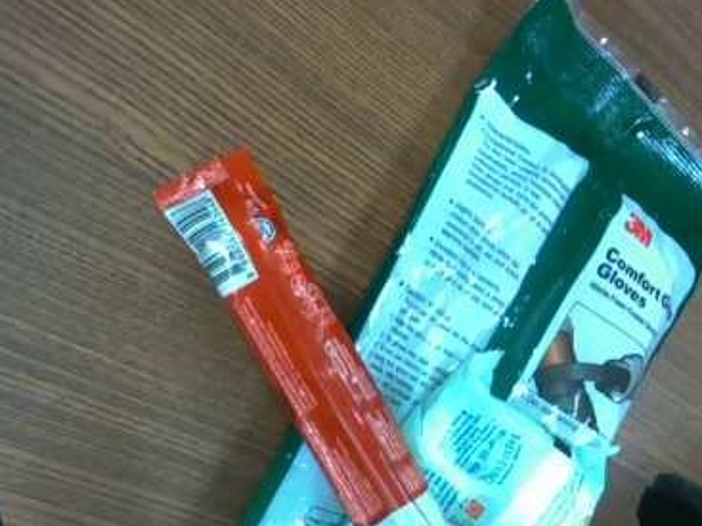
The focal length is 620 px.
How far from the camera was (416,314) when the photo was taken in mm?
214

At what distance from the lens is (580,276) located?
0.238 meters

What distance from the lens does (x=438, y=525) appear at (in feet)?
0.621

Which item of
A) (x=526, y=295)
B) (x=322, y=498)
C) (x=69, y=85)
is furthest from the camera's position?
(x=526, y=295)

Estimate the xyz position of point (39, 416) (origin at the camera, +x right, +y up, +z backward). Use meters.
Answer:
(-0.093, -0.046, -0.179)

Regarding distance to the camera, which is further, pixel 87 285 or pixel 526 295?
pixel 526 295

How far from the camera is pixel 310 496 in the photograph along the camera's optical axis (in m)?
0.196

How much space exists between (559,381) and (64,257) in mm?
179

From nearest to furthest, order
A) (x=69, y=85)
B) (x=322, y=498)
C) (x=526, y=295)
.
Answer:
(x=69, y=85) → (x=322, y=498) → (x=526, y=295)

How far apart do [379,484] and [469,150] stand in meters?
0.118

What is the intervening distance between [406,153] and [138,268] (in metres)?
0.100

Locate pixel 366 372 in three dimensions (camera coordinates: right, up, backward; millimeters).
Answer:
(5, -34, -195)

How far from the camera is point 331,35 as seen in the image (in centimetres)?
20.8

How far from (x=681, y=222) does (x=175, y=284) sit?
0.668 ft

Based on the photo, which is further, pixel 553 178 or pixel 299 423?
pixel 553 178

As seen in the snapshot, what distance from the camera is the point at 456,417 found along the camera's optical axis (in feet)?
0.661

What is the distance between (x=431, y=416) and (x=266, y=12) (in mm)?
140

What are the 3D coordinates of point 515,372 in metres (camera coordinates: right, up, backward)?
(0.061, -0.041, -0.233)

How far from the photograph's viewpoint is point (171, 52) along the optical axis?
0.188m

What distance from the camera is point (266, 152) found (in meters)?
0.202

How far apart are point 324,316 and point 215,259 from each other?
0.124 feet

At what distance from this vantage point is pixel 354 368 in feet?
0.633

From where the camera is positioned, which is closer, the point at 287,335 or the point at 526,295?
the point at 287,335
